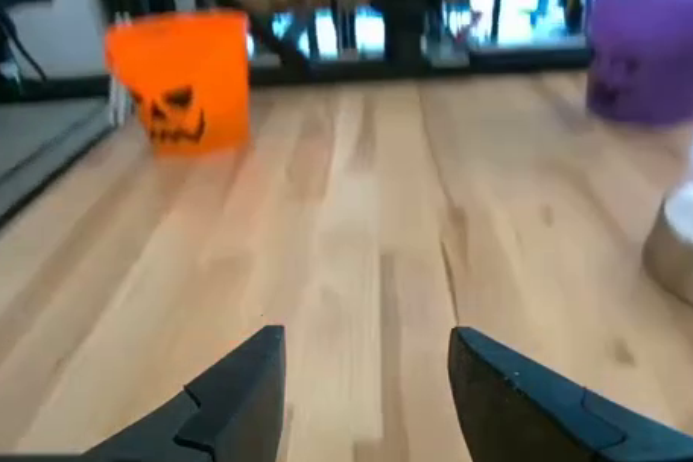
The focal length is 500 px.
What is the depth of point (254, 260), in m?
0.343
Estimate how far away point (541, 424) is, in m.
0.070
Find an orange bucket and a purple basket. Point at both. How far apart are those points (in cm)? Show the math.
Orange bucket: at (175, 52), depth ≈ 44.8 cm
Purple basket: at (664, 43), depth ≈ 43.7 cm
Offset in the image plane ≈ 43.9 cm
Depth offset = 44.8 - 43.7 = 1.1 cm
Distance = √(offset in the image plane² + depth offset²) = √(43.9² + 1.1²) = 43.9 cm
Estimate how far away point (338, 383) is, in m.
0.249
